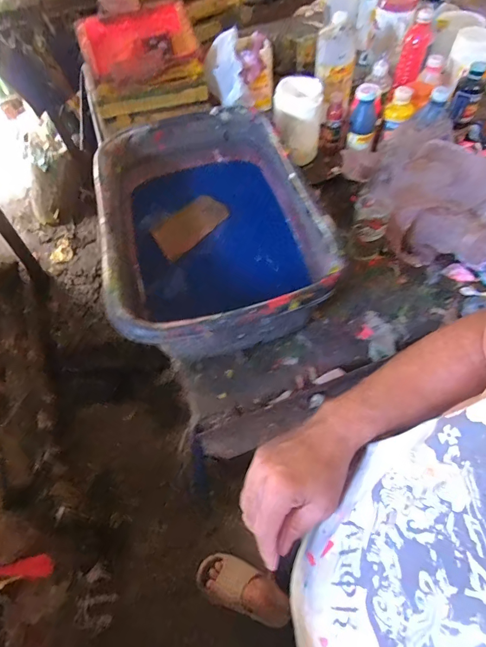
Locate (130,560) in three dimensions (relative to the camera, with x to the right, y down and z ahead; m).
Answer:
(-0.389, 0.825, 1.362)

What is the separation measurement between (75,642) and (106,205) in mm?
1504

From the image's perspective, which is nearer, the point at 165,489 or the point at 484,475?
the point at 484,475

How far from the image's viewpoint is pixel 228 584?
1204mm

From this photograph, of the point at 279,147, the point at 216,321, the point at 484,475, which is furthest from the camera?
the point at 279,147

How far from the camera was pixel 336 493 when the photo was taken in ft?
1.22

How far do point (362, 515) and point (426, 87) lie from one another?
0.88 m

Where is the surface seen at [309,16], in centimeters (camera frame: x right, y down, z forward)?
(23.1, -106.1, 125.7)

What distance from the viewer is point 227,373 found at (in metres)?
0.59

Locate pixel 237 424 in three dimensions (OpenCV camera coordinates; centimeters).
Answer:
(-0.6, 14.1, 53.7)

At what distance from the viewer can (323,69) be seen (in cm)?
79.7

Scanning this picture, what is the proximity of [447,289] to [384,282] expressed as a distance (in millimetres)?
106

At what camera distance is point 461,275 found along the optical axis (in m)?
0.65

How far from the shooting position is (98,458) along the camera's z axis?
1445mm

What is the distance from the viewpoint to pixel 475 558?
0.725ft

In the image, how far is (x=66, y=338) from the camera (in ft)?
5.92

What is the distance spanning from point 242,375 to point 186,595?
1.21m

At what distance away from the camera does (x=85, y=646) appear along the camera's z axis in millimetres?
1340

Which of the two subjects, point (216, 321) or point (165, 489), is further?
point (165, 489)

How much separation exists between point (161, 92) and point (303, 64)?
449 mm

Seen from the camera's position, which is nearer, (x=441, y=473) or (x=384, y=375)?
(x=441, y=473)

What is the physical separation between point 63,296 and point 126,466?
36.60 inches

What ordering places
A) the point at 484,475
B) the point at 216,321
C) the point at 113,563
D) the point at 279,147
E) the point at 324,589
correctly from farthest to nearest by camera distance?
1. the point at 113,563
2. the point at 279,147
3. the point at 216,321
4. the point at 324,589
5. the point at 484,475
